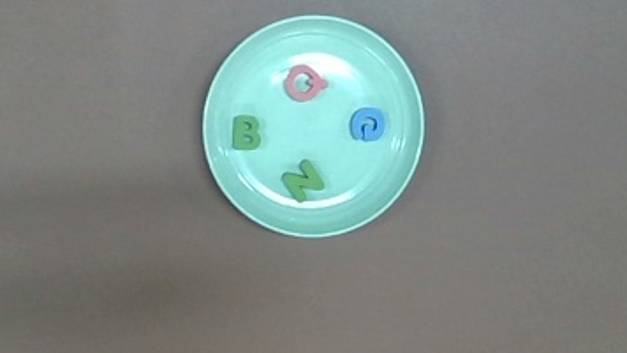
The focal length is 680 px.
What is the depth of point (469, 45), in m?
0.624
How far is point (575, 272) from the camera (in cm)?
66.3
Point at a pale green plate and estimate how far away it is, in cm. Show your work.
Position in the image: (314, 105)
Edges: (214, 176), (411, 77)
Apparent size = sqrt((411 - 214)^2 + (176 - 77)^2) = 220 px
True size ≈ 19.7 cm
Distance = focal length * true size / apparent size = 680 * 19.7 / 220 = 60.9 cm
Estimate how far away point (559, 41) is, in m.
0.625
